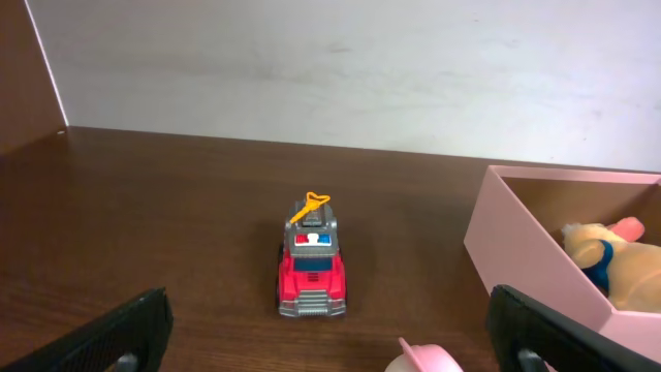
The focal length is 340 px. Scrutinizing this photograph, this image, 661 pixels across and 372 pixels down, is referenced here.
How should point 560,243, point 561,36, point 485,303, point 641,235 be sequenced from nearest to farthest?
point 485,303 < point 641,235 < point 560,243 < point 561,36

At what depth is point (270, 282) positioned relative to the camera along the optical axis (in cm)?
32.9

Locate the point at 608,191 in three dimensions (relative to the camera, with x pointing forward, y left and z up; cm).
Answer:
(35.6, -29.7, -0.5)

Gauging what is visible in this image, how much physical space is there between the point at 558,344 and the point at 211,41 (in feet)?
2.042

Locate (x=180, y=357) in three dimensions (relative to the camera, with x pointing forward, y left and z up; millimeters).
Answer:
(256, 117, -131)

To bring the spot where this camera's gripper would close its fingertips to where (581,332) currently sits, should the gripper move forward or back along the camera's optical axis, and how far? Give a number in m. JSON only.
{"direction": "back", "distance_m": 0.030}

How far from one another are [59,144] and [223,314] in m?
0.520

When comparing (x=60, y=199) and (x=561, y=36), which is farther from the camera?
(x=561, y=36)

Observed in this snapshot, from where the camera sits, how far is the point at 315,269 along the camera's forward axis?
281 millimetres

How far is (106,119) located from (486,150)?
2.399 ft

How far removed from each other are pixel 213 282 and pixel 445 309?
0.222 meters

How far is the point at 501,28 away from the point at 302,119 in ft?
1.170

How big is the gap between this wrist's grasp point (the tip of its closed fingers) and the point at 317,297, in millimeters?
192

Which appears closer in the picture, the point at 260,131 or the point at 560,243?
the point at 560,243

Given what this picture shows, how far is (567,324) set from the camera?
0.068 meters

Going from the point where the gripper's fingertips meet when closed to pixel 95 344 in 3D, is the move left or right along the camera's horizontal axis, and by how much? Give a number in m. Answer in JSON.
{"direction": "left", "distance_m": 0.046}

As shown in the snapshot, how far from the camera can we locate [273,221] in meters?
0.418

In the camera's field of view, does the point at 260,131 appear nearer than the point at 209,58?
No

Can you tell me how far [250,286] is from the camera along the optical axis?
0.323 meters

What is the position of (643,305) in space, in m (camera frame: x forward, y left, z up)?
(0.285, -0.268, -0.102)

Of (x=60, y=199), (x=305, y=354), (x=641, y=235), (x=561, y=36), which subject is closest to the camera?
(x=305, y=354)

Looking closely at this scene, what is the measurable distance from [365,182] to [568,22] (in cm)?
39.5

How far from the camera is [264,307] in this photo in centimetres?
30.3

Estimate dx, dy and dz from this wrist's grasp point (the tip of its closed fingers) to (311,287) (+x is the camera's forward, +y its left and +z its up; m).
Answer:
(0.183, 0.016, -0.050)

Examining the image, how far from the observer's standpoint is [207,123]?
2.090 feet

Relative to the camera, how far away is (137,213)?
416 millimetres

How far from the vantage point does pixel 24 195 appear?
438mm
